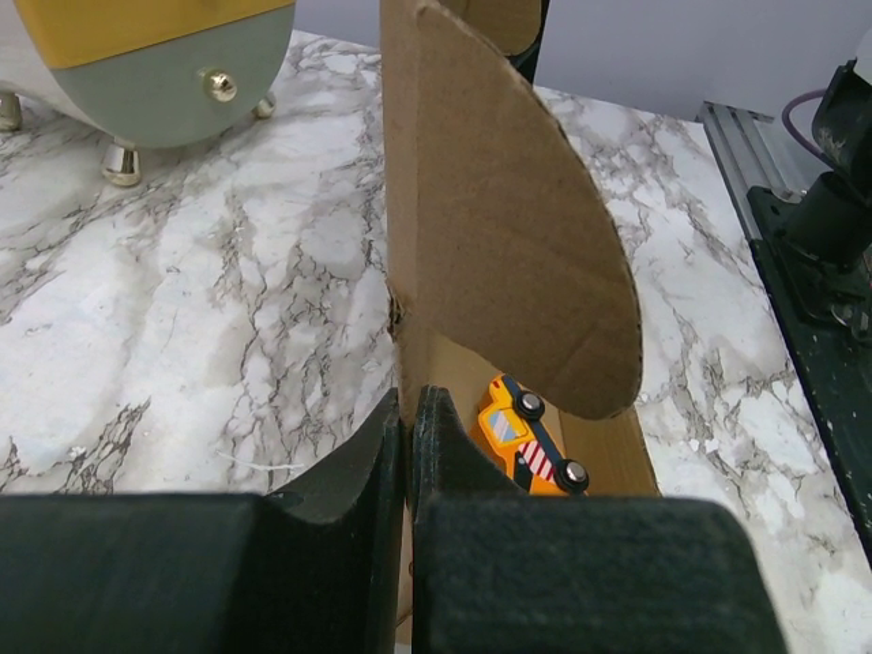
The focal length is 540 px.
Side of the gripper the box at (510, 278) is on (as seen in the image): right
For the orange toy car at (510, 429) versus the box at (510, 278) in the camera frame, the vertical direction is down.
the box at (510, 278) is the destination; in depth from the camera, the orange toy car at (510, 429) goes closer
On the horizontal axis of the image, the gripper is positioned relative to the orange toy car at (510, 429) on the left.
